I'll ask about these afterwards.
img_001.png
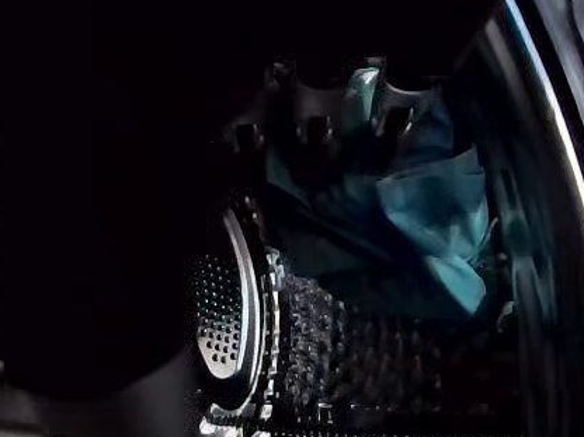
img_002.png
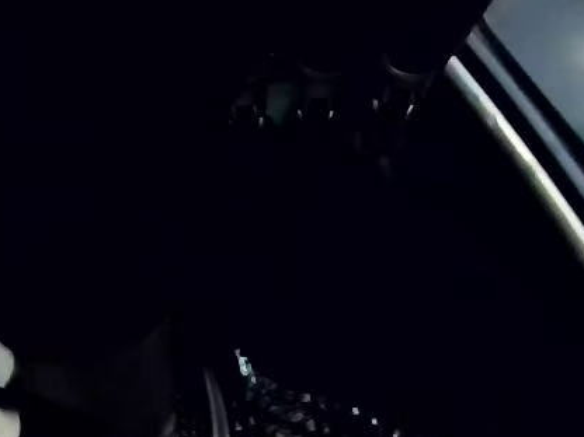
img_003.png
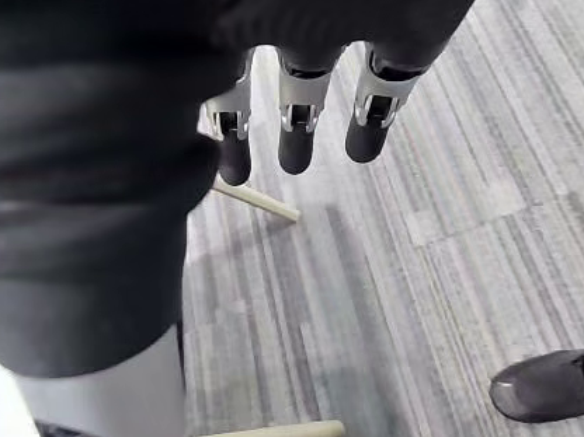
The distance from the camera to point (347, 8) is 69mm.
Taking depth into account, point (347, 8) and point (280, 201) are 732mm apart.
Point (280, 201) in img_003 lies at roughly 801mm from the camera.
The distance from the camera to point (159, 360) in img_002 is 85mm.
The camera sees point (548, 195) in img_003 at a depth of 591mm.
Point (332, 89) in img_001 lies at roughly 117mm from the camera.
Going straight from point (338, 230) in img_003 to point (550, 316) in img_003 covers 314mm.
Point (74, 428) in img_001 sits 74mm from the camera.
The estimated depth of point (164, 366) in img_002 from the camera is 88mm.
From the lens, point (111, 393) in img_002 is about 84mm away.
